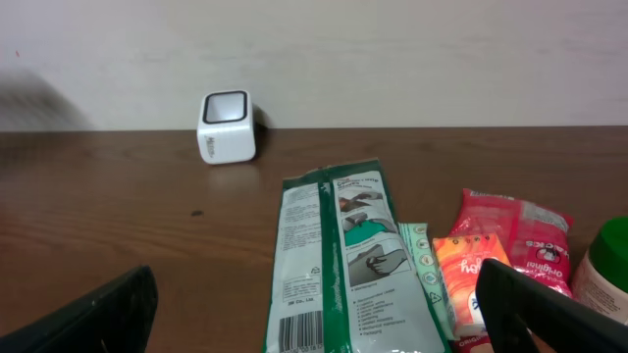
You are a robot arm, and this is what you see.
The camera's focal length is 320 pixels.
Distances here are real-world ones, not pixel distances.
For the log: distance between pixel x=449, y=141 and pixel x=350, y=200? Roughly is fine. 11 in
What is the depth value of pixel x=597, y=297? Roughly is fine. 9 in
delta depth pixel x=449, y=141 vs pixel x=367, y=179? Roughly is fine. 6 in
Give me the depth of pixel x=480, y=181. Roughly is fine. 17 in
Depth to pixel x=133, y=169, please. Roughly is fine. 21 in
Judging from the image, how far is pixel x=553, y=60 from pixel x=480, y=181? Roughly is fine. 10 in
how far is it pixel x=597, y=297 to pixel x=367, y=179
Roughly is fine. 9 in
Which is closer: pixel x=350, y=200, pixel x=553, y=60? pixel x=350, y=200
